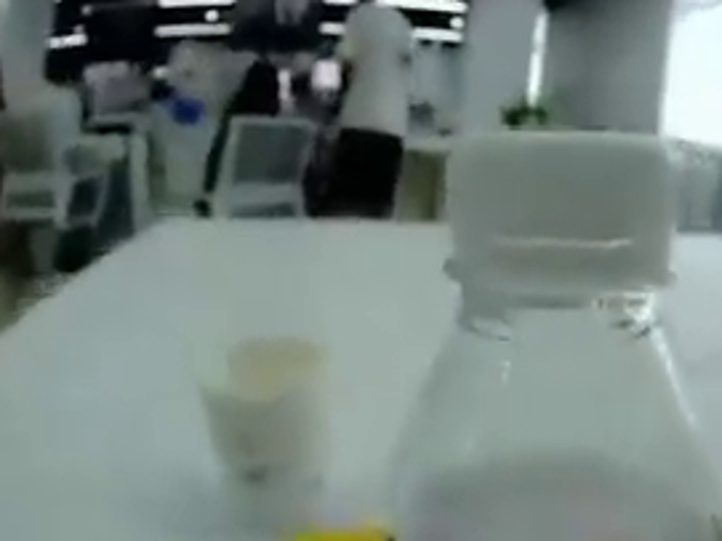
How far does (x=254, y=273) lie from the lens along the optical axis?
70.2cm

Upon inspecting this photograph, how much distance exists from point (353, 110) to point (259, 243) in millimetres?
1771

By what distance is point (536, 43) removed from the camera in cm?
532.2

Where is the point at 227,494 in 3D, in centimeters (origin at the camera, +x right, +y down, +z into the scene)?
(-8.1, 11.9, 29.3)

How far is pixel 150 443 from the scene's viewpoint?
337 mm

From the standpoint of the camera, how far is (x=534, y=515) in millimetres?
65

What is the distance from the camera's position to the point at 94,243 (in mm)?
2845

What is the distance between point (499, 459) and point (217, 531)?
0.24 meters

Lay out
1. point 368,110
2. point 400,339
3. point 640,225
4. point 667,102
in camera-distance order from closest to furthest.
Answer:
point 640,225, point 400,339, point 368,110, point 667,102

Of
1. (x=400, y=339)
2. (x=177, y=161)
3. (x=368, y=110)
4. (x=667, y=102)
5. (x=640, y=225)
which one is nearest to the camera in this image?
(x=640, y=225)

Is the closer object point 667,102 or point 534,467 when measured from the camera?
point 534,467

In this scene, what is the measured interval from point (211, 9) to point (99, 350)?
19.011 feet

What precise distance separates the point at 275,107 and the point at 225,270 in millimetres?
2011

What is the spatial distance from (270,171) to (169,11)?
13.461 ft

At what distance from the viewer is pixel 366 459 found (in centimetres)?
32.4

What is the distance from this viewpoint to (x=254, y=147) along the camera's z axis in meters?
2.28

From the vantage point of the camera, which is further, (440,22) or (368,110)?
(440,22)

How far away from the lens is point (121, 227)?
3167 millimetres

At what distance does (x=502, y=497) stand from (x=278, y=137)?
2.35 meters

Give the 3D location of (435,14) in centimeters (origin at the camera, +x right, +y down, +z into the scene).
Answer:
(62.8, -264.7, 545.0)

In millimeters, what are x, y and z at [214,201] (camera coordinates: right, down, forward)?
(-632, -283, 2330)

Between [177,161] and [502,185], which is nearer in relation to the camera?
[502,185]

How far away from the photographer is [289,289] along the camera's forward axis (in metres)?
0.64
